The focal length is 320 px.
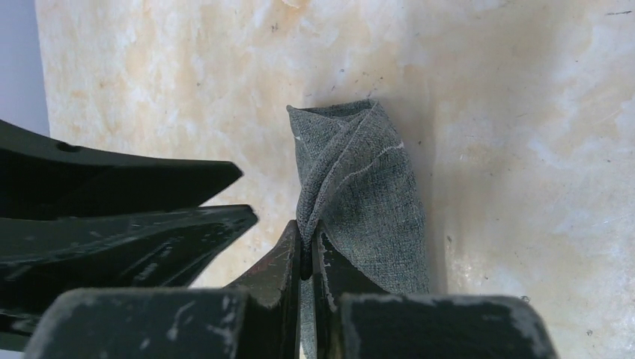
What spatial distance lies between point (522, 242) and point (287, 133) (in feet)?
0.517

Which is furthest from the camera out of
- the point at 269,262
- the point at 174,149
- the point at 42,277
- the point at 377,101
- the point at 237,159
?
the point at 174,149

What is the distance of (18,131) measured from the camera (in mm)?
140

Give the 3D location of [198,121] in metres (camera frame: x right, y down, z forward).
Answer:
(-0.109, -0.055, 0.296)

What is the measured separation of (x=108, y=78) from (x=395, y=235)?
0.414m

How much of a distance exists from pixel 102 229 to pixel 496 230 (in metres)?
0.175

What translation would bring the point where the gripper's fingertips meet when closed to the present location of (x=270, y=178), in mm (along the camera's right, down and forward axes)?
(-32, -23, 101)

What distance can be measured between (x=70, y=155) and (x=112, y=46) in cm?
30.7

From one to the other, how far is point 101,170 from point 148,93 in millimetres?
230

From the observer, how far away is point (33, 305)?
11.6cm

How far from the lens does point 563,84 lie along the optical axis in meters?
0.136

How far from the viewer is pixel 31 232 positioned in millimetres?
110

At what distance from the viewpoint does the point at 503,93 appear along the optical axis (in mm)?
150

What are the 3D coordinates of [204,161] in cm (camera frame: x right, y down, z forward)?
(-6.0, -1.1, 17.3)

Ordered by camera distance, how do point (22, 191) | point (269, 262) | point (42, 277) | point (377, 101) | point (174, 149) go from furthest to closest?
1. point (174, 149)
2. point (377, 101)
3. point (22, 191)
4. point (42, 277)
5. point (269, 262)

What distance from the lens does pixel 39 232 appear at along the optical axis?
11.2cm

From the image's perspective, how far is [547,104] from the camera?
5.52 inches

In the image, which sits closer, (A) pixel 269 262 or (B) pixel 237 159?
(A) pixel 269 262

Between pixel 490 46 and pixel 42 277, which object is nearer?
pixel 42 277

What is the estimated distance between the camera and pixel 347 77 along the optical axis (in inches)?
7.79

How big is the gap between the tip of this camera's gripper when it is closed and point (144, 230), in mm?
68

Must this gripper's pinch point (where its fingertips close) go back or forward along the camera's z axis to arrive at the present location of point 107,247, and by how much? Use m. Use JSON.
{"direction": "back", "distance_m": 0.027}

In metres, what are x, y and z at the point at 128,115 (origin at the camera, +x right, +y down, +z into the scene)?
(-0.224, -0.078, 0.380)

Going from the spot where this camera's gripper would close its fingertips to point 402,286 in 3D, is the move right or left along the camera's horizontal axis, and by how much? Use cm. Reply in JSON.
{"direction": "right", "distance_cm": 4.8}

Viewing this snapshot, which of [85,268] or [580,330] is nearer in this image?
[85,268]

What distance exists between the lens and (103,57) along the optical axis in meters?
0.398

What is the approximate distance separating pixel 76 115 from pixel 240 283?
1.799 ft
